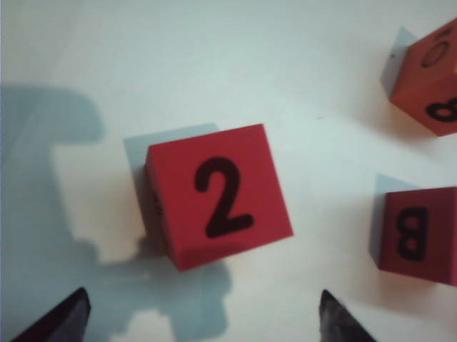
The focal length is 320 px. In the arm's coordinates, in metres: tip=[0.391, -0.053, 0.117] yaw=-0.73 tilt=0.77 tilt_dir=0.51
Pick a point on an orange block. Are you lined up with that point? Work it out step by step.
Orange block: pixel (424, 92)
Spot straight below the gripper: (170, 274)
Offset right in the image ≈ 0.149 m
Offset up in the image ≈ 0.113 m
Image right, in the arm's axes = (cos(yaw), sin(yaw)) = (cos(-0.73), sin(-0.73)) = (0.745, -0.667)
Image up, in the arm's axes = (-sin(yaw), cos(yaw)) = (0.667, 0.745)
Move = offset right × image right + offset up × image up = 0.149 × (0.745, -0.667) + 0.113 × (0.667, 0.745) = (0.186, -0.015) m
Target = tip + move = (0.391, -0.053) + (0.186, -0.015) = (0.577, -0.068) m
Distance to move = √(0.186² + (-0.015)²) = 0.187 m
Lined up (within 0.02 m)? 0.187 ≥ 0.02, so no
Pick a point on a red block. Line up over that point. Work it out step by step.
Red block: pixel (215, 183)
Spot straight below the gripper: (170, 274)
Offset right in the image ≈ 0.009 m
Offset up in the image ≈ 0.040 m
Image right, in the arm's axes = (cos(yaw), sin(yaw)) = (cos(-0.73), sin(-0.73)) = (0.745, -0.667)
Image up, in the arm's axes = (-sin(yaw), cos(yaw)) = (0.667, 0.745)
Move = offset right × image right + offset up × image up = 0.009 × (0.745, -0.667) + 0.040 × (0.667, 0.745) = (0.033, 0.024) m
Target = tip + move = (0.391, -0.053) + (0.033, 0.024) = (0.424, -0.029) m
Distance to move = √(0.033² + 0.024²) = 0.041 m
Lined up before the move (within 0.02 m)? 0.041 ≥ 0.02, so no
